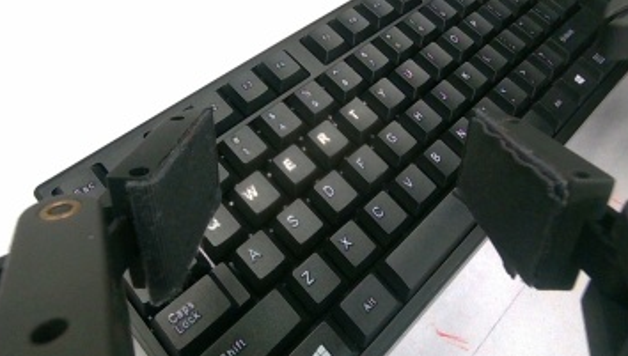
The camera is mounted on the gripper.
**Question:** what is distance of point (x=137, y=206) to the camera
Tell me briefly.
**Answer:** The depth of point (x=137, y=206) is 7.5 cm.

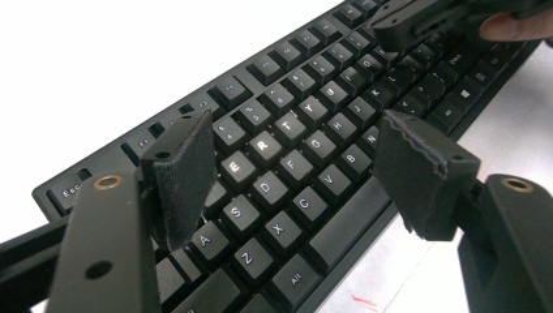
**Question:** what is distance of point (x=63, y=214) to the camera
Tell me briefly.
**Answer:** The depth of point (x=63, y=214) is 12.7 cm.

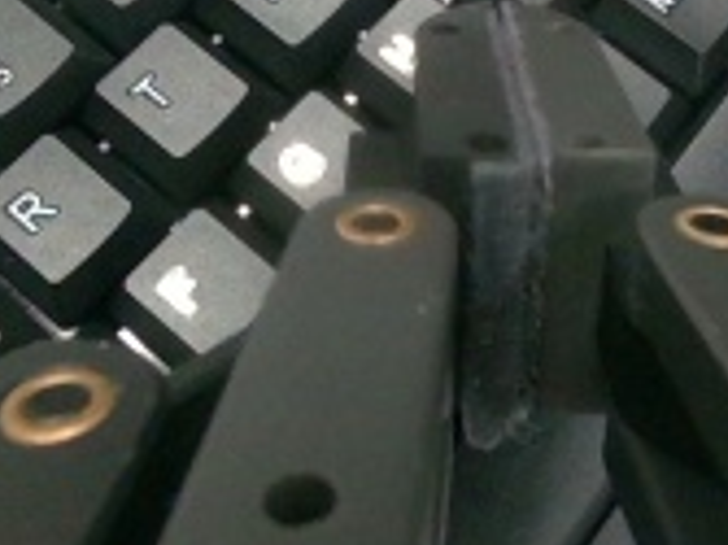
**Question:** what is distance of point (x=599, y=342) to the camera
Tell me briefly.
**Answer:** The depth of point (x=599, y=342) is 8.4 cm.

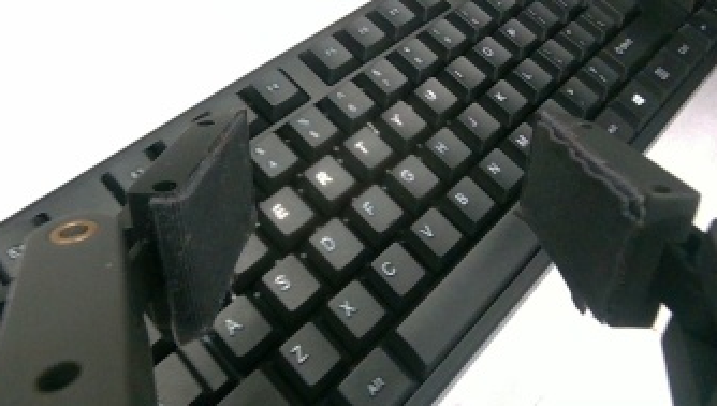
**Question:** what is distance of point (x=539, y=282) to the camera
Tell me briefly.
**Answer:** The depth of point (x=539, y=282) is 17.6 cm.

